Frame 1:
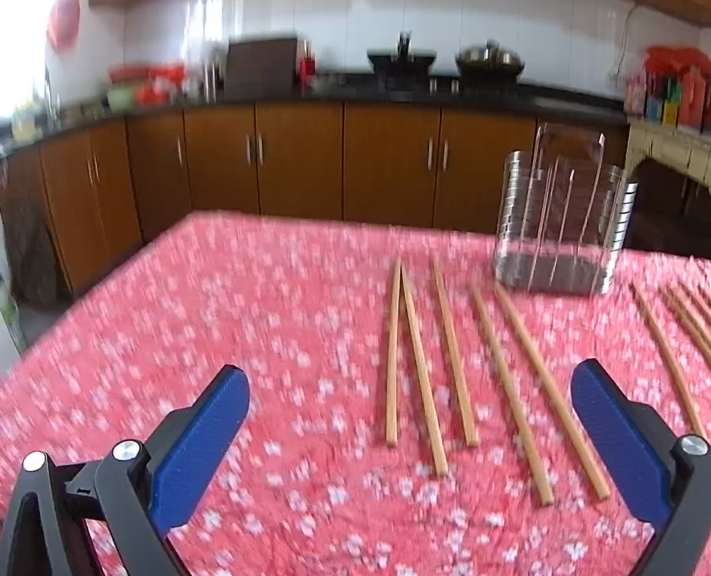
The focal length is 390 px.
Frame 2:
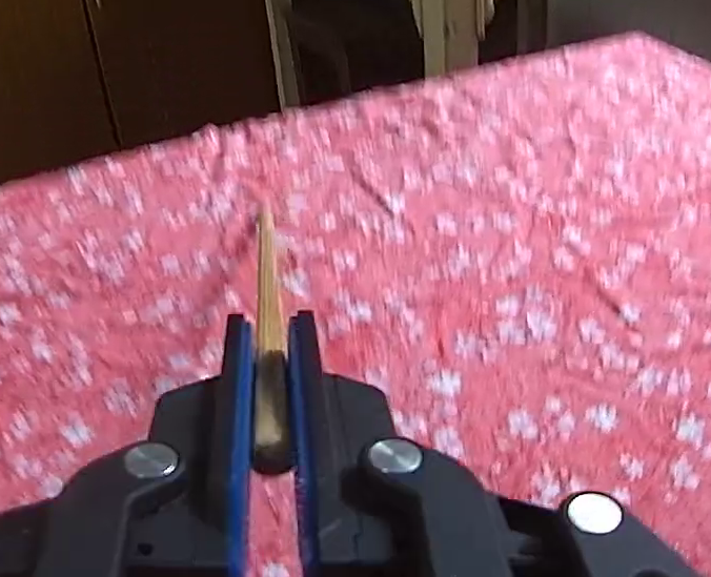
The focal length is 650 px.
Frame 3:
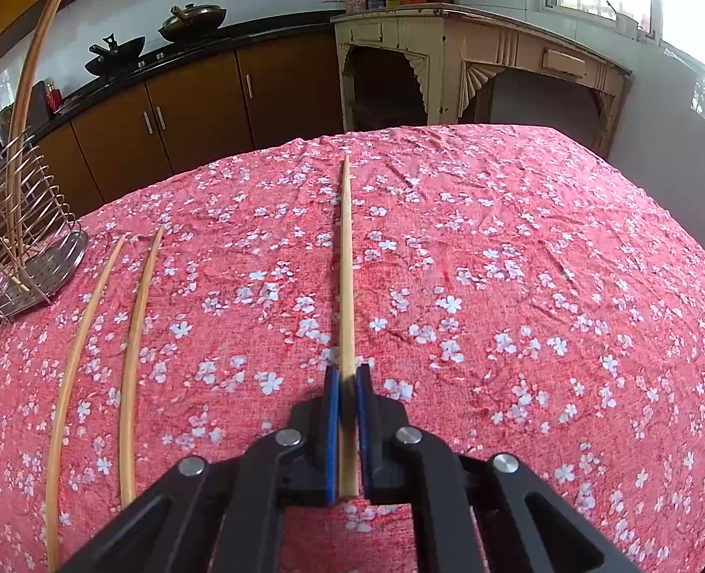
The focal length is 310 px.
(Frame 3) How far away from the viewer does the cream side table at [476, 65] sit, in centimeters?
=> 48 cm
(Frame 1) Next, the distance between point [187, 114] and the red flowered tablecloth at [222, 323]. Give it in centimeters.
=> 150 cm
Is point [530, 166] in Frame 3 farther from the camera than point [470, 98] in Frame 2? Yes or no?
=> No
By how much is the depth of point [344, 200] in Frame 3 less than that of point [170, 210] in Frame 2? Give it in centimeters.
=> 12 cm
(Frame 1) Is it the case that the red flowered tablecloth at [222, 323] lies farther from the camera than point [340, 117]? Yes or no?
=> No
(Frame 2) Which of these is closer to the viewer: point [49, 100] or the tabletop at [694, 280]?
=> The tabletop at [694, 280]
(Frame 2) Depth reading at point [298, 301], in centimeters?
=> 28 cm
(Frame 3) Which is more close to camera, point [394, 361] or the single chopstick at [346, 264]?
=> Point [394, 361]
